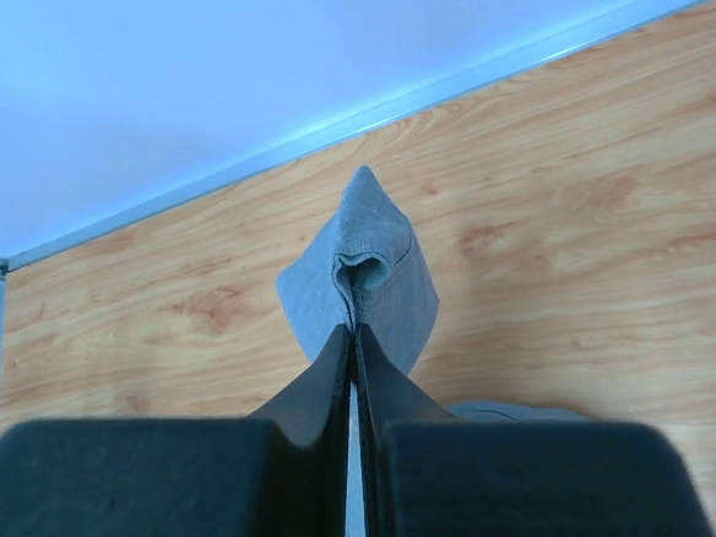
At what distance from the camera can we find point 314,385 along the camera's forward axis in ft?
0.319

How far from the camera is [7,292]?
751mm

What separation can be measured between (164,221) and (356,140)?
28.5 cm

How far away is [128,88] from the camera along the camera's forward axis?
45.4 centimetres

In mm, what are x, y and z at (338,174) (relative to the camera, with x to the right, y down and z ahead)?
(-21, -102, 521)

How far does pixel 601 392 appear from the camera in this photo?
371mm

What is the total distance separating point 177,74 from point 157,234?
9.78 inches

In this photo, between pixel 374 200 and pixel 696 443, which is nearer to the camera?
pixel 374 200

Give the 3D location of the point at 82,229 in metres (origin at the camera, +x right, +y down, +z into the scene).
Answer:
(-0.411, -0.058, 0.703)

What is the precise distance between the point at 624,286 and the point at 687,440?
12.1cm

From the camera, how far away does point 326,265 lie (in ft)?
0.490

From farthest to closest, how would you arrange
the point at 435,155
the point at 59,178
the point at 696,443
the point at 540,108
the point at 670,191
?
the point at 59,178, the point at 435,155, the point at 540,108, the point at 670,191, the point at 696,443

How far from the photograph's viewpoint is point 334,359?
11.5 cm

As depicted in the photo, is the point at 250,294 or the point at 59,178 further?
the point at 59,178

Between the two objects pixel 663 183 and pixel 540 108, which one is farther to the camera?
pixel 540 108

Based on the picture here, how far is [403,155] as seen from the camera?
0.493m

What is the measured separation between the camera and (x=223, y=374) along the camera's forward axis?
1.749 ft

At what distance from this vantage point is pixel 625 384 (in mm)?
365

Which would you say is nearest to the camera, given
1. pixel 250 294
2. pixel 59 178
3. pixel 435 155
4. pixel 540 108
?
pixel 540 108

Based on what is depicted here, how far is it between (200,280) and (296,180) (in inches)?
6.68

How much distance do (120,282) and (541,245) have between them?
0.533 metres

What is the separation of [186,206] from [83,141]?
13.8cm

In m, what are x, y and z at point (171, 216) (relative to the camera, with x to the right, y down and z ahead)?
(-0.246, -0.069, 0.624)
